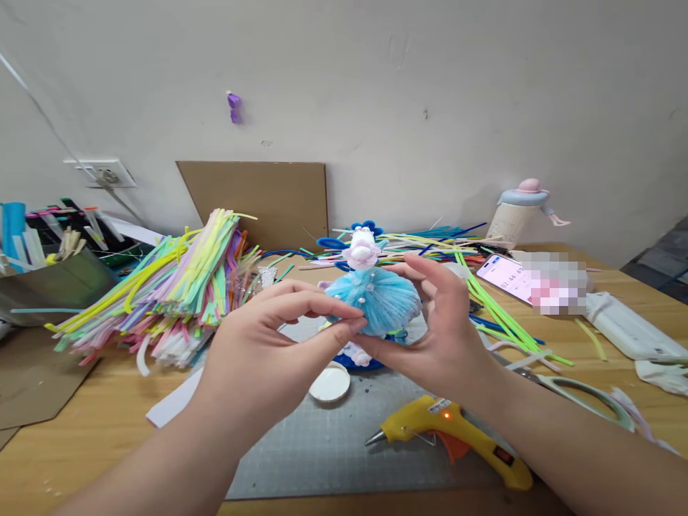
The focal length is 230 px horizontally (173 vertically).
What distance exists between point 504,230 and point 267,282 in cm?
55.7

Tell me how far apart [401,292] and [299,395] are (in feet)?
0.340

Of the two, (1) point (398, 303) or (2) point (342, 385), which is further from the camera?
(2) point (342, 385)

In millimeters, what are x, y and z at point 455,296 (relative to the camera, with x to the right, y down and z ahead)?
(70, 32, 142)

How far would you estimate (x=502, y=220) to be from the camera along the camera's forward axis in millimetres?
510

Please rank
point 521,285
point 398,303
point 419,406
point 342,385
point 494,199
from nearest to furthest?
point 398,303
point 419,406
point 342,385
point 521,285
point 494,199

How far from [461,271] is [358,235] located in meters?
0.345

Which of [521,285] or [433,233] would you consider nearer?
[521,285]

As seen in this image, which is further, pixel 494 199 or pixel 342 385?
pixel 494 199

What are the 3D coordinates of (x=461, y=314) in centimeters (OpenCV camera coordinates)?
(7.6, 4.8, 14.6)

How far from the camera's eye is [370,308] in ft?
0.540

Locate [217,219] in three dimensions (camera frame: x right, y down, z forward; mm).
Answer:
(-269, -107, 487)

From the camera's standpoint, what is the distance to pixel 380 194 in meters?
0.528

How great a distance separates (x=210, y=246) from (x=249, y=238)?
15.5cm

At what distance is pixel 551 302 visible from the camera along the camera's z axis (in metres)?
0.399

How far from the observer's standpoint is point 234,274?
45.1cm

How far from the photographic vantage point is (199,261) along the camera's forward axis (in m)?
0.404

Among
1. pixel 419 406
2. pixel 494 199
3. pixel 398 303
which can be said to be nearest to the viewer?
pixel 398 303

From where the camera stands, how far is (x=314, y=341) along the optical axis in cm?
13.7

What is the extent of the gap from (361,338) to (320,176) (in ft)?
1.434

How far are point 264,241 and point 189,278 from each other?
0.783 ft

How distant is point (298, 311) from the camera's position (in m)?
0.143

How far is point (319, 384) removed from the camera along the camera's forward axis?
0.979ft
